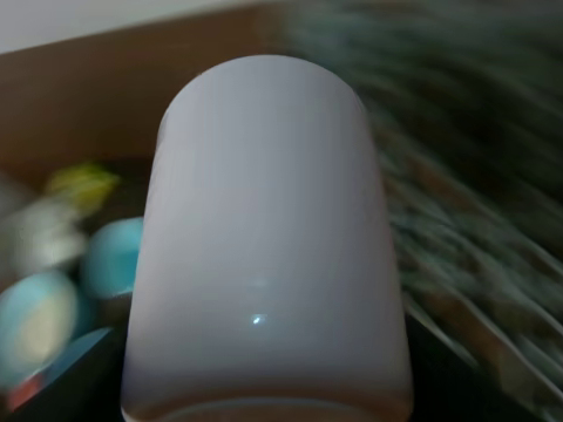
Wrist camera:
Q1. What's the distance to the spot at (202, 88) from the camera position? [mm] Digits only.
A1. 98

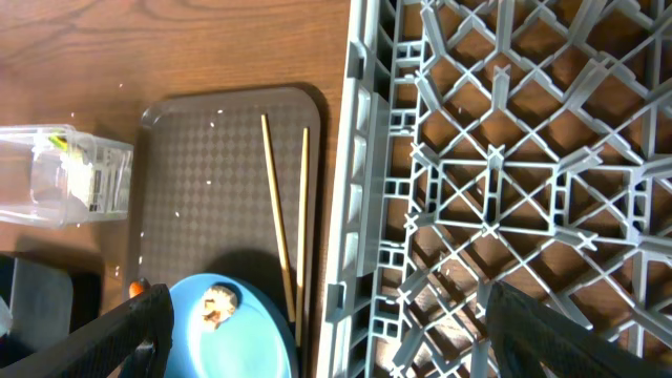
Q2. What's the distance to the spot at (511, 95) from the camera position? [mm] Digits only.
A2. 291

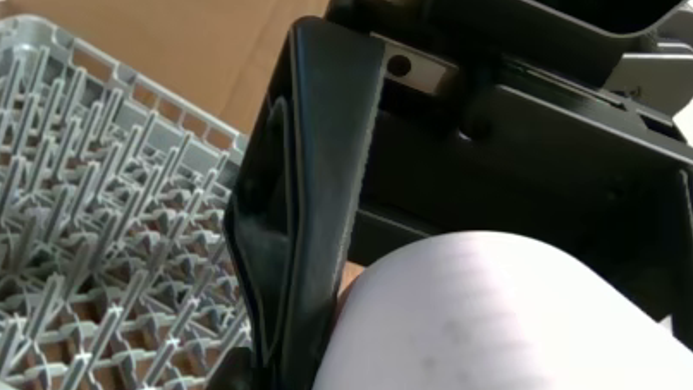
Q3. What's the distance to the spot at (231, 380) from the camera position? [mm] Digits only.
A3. 79

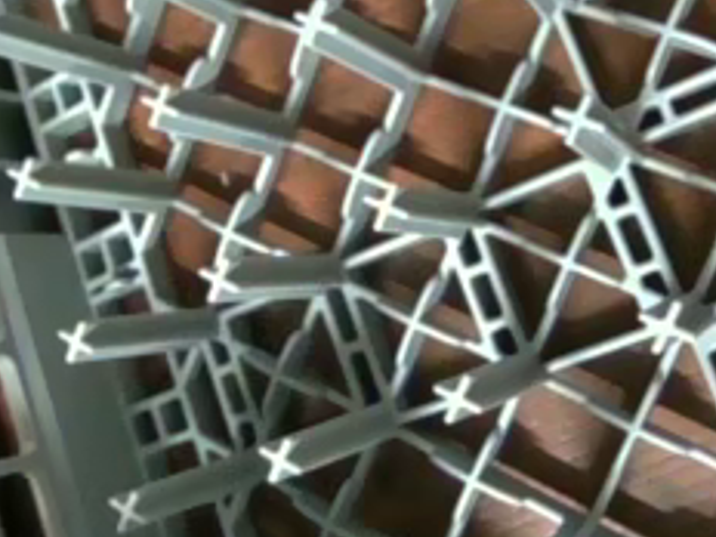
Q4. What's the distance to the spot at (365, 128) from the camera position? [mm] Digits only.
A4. 353

